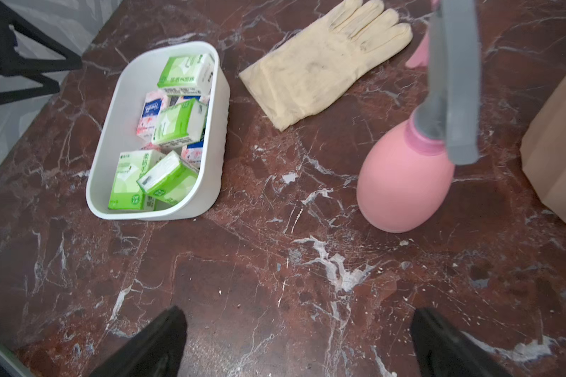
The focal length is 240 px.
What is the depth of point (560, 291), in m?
0.23
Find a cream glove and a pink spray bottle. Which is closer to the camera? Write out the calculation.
Cream glove: pixel (297, 80), depth: about 36.3 cm
Pink spray bottle: pixel (413, 158), depth: about 16.7 cm
Depths: 16.7 < 36.3
Answer: pink spray bottle
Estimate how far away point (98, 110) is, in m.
0.45
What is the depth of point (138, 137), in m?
0.37
